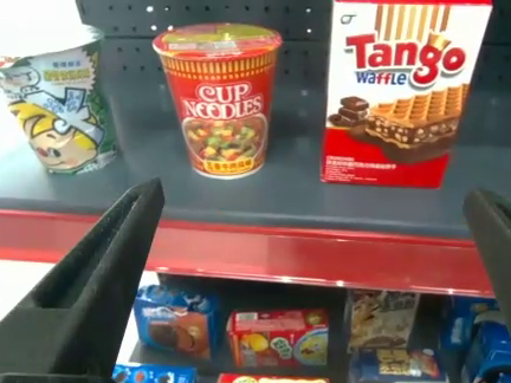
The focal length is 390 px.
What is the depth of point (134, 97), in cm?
45.7
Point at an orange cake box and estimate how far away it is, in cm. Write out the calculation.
Pixel: (276, 337)
Endpoints: (229, 339), (327, 336)
Size in pixels = √((327 - 229)² + (339 - 336)²) = 98 px
Physical size ≈ 15.1 cm
Distance = focal length × physical size / size in pixels = 390 × 15.1 / 98 = 60.1 cm
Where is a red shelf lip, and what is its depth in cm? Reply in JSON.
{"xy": [334, 258], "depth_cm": 27.8}
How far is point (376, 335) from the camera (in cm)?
63.4
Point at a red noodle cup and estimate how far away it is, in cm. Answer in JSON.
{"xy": [218, 57], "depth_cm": 25.3}
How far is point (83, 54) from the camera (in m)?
0.281
